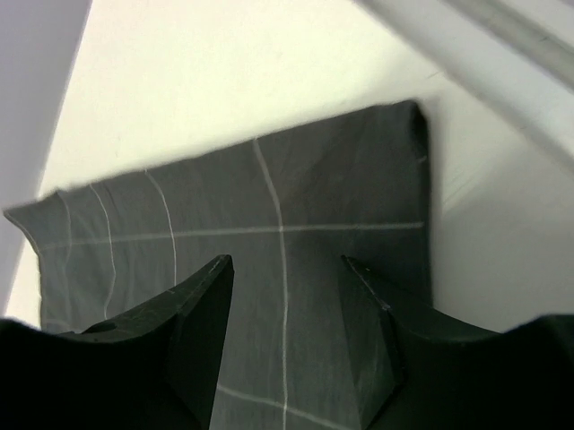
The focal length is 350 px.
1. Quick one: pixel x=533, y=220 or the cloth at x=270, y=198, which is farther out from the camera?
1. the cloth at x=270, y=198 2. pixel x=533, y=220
1
